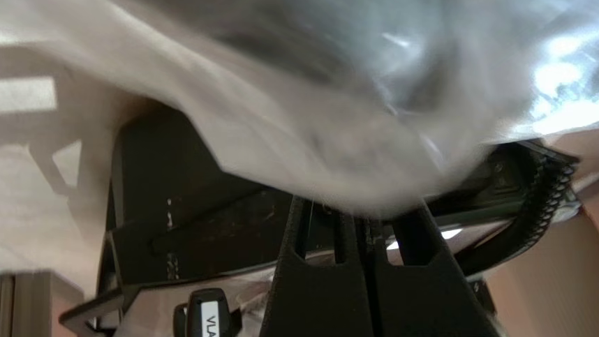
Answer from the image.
In the real scene, the point at (27, 118) and the point at (469, 209) are separated by 0.453m, point to point.
From the point at (553, 329) to the point at (165, 296) it is 1.112m.
Of the point at (260, 218) and the point at (553, 329), the one farther from the camera is the point at (553, 329).
The depth of the point at (27, 118) is 0.489m.
From the viewpoint of this photo, the point at (469, 209) is 0.317m away.
